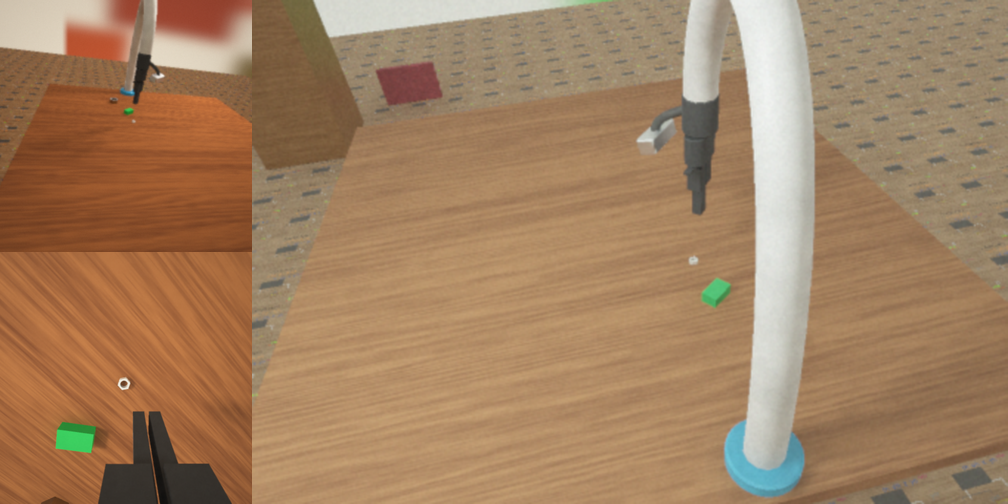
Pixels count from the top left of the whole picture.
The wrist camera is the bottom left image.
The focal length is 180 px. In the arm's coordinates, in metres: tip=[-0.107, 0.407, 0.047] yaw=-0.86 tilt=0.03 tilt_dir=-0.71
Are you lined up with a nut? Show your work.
Nut: at (122, 387)
Where the gripper would land: (137, 382)
Gap right in the picture ≈ -0.017 m
Gap up in the picture ≈ -0.004 m
Picture right, in the arm's axes = (cos(yaw), sin(yaw)) = (cos(-0.86), sin(-0.86)) = (0.652, -0.758)
Picture up, in the arm's axes = (-sin(yaw), cos(yaw)) = (0.758, 0.652)
Move = gap right × picture right + gap up × picture up = -0.017 × (0.652, -0.758) + (-0.004) × (0.758, 0.652) = (-0.014, 0.010) m
Goal = tip + move = (-0.107, 0.407) + (-0.014, 0.010) = (-0.121, 0.417) m
Distance to move = √((-0.014)² + 0.010²) = 0.017 m
Lined up (within 0.02 m)? 0.017 < 0.02, so yes
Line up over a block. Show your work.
Block: at (76, 437)
Where the gripper would land: (137, 382)
Gap right in the picture ≈ -0.073 m
Gap up in the picture ≈ -0.061 m
Picture right, in the arm's axes = (cos(yaw), sin(yaw)) = (cos(-0.86), sin(-0.86)) = (0.652, -0.758)
Picture up, in the arm's axes = (-sin(yaw), cos(yaw)) = (0.758, 0.652)
Move = gap right × picture right + gap up × picture up = -0.073 × (0.652, -0.758) + (-0.061) × (0.758, 0.652) = (-0.094, 0.016) m
Goal = tip + move = (-0.107, 0.407) + (-0.094, 0.016) = (-0.201, 0.423) m
Distance to move = √((-0.094)² + 0.016²) = 0.095 m
Lined up already (within 0.02 m)? 0.095 ≥ 0.02, so no
